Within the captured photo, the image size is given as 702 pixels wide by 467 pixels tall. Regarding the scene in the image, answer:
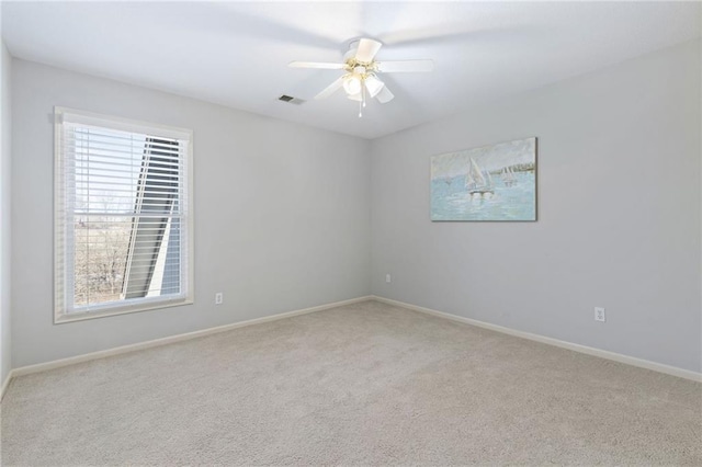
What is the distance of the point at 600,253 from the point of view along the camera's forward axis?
2971mm

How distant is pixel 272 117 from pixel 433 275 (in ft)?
9.44

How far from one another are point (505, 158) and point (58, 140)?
13.8 ft

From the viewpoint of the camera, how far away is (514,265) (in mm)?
3574

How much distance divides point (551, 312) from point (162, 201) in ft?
13.4

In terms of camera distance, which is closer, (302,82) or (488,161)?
(302,82)

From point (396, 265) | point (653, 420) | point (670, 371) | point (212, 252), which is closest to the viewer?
point (653, 420)

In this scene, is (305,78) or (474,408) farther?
(305,78)

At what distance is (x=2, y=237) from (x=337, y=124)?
345cm

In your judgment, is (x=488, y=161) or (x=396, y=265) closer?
(x=488, y=161)

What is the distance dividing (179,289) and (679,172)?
4568 millimetres

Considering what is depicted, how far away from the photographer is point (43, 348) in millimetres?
2775

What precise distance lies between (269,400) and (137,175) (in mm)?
2472

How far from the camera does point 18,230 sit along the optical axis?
267 cm

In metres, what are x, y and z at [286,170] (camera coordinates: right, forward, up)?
(-0.83, 4.32, 0.82)

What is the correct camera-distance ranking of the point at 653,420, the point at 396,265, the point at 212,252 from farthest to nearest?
the point at 396,265, the point at 212,252, the point at 653,420

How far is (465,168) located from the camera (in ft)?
13.0

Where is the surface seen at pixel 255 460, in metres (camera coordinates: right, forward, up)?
(-0.49, 1.69, -1.15)

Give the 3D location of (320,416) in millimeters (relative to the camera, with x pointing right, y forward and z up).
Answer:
(-188, 2086, -1141)

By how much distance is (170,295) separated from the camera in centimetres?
346

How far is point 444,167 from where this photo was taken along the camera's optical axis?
419 cm

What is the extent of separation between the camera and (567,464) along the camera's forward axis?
1.66m

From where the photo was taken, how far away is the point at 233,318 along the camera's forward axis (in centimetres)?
387
